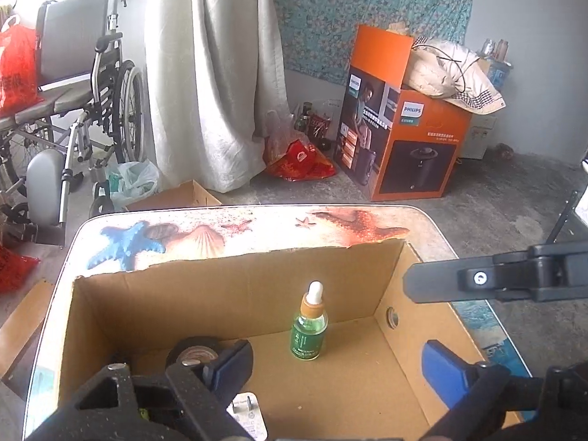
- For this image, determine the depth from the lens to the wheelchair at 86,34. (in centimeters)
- 89.2 centimeters
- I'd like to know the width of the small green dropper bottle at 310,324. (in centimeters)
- 3.0 centimeters
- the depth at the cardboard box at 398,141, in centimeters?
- 129.0 centimeters
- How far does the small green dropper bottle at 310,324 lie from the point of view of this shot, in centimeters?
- 31.7 centimeters
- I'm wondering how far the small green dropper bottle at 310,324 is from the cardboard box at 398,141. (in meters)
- 1.158 meters
